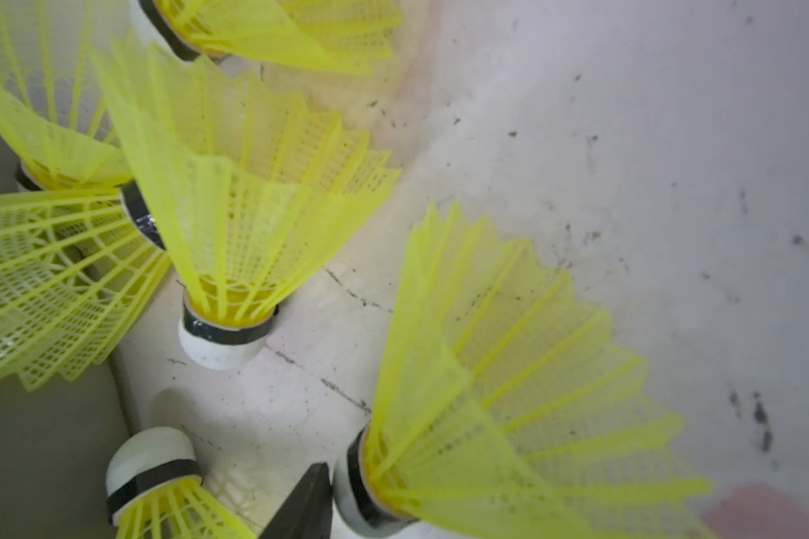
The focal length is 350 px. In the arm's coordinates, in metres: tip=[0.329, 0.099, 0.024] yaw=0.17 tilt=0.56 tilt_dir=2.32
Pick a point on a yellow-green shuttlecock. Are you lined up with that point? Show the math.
Yellow-green shuttlecock: at (41, 269)
Going straight down, the gripper lands at: (411, 480)
Error right in the image ≈ -0.097 m
Error up in the image ≈ 0.053 m
Image right, in the arm's axes = (cos(yaw), sin(yaw)) = (cos(0.17), sin(0.17)) = (0.986, 0.169)
Image up, in the arm's axes = (-sin(yaw), cos(yaw)) = (-0.169, 0.986)
Move = error right × image right + error up × image up = -0.097 × (0.986, 0.169) + 0.053 × (-0.169, 0.986) = (-0.105, 0.036) m
Target = tip + move = (0.329, 0.099) + (-0.105, 0.036) = (0.224, 0.135) m
Length of the move = √((-0.105)² + 0.036²) = 0.111 m
Lined up (within 0.02 m)? 0.111 ≥ 0.02, so no
